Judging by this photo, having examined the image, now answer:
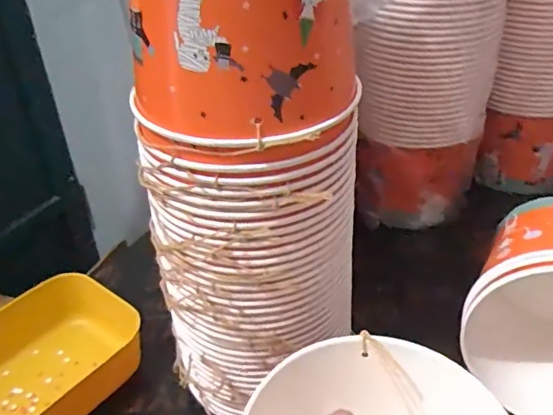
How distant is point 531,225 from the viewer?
475mm

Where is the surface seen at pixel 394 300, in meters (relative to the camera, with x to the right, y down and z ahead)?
(0.160, 0.125, 0.710)

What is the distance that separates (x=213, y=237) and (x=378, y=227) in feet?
1.326

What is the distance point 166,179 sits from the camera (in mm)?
351

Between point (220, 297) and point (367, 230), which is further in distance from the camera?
point (367, 230)

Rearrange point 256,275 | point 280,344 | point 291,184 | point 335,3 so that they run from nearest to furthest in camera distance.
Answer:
point 335,3
point 291,184
point 256,275
point 280,344

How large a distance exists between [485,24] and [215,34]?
0.386 m

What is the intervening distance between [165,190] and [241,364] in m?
0.168

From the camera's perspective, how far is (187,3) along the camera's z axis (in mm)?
274

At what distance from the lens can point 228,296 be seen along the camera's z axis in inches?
15.19

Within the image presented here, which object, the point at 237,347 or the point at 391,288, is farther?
the point at 391,288

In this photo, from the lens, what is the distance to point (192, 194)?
33.9cm

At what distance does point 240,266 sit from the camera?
0.366 meters

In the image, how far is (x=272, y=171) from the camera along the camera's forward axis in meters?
0.323

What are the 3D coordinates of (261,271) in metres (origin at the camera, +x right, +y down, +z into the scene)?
(-0.011, 0.045, 0.371)

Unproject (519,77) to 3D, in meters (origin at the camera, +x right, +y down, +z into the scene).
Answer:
(0.308, -0.164, 0.643)

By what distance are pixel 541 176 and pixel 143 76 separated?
62.8cm

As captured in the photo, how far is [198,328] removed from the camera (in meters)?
0.427

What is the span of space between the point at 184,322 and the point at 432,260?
0.381 m

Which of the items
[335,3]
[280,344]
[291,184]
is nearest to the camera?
[335,3]

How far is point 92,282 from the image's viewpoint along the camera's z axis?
1.910 feet

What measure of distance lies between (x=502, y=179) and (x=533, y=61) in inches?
7.45

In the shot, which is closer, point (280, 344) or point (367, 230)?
point (280, 344)
